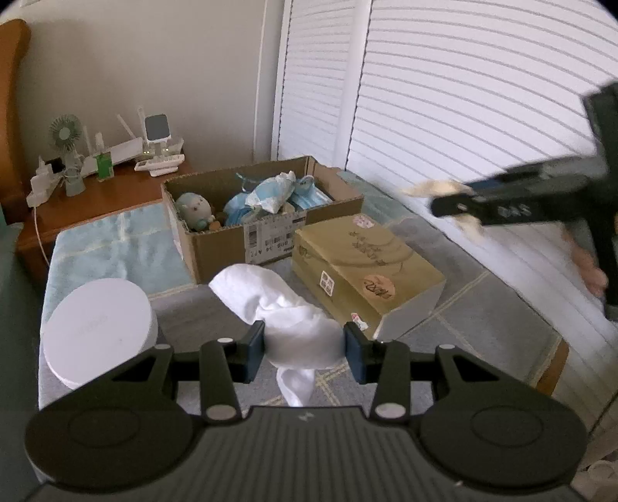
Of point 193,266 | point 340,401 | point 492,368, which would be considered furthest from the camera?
point 193,266

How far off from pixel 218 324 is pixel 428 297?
0.200 meters

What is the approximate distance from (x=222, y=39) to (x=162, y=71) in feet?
0.718

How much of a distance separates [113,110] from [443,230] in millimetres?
947

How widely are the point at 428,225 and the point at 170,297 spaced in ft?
1.265

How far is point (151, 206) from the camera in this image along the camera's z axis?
410 mm

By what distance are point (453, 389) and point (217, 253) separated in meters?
0.254

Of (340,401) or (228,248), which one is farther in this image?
(228,248)

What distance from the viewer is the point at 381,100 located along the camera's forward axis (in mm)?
481

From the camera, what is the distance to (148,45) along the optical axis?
0.592 m

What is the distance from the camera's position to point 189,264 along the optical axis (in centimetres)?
28.8

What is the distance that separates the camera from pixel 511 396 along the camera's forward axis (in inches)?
2.17

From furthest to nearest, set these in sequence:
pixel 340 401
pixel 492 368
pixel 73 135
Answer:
pixel 73 135
pixel 340 401
pixel 492 368

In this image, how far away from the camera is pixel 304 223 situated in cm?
32.3

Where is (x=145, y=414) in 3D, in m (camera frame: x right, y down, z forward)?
(-0.038, 0.036, 0.052)

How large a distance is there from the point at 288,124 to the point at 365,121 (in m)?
0.414

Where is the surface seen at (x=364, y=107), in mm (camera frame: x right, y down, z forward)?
(118, -311, 527)

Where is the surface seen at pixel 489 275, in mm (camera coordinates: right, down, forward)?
(264, 24, 357)

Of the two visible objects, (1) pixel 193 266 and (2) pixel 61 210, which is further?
(2) pixel 61 210

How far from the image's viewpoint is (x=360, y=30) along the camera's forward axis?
0.442m

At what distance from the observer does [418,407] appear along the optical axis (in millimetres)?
207

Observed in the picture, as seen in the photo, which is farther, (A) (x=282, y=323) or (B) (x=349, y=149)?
(B) (x=349, y=149)

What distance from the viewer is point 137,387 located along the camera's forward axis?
2.45 inches
